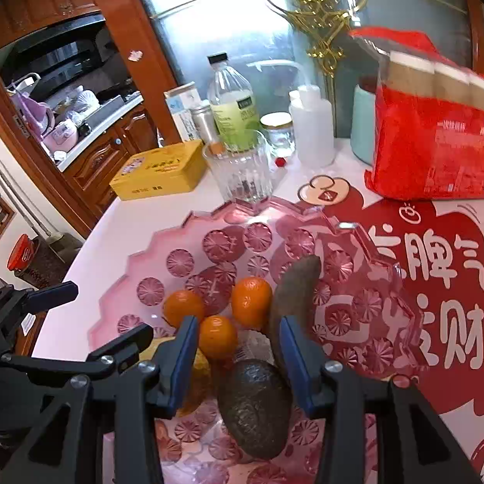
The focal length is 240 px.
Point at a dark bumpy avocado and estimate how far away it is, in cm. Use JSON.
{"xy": [254, 393], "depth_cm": 14.3}
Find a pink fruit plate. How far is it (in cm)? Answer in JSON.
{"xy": [366, 324], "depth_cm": 16.6}
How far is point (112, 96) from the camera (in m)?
1.283
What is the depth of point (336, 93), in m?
0.335
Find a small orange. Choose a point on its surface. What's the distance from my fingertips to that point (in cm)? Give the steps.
Where the fingertips would meet: pixel (241, 324), depth: about 12.9 cm
Small orange: pixel (183, 303), depth: about 21.1 cm
Ahead = object depth - fingertip depth = 21.1 - 12.9 = 8.2 cm
Right of the fingertips: about -5.2 cm
Down from the fingertips: about 0.4 cm
Distance = sqrt(ahead^2 + right^2 + down^2) = sqrt(8.2^2 + (-5.2)^2 + 0.4^2) = 9.7 cm
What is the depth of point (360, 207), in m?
0.279
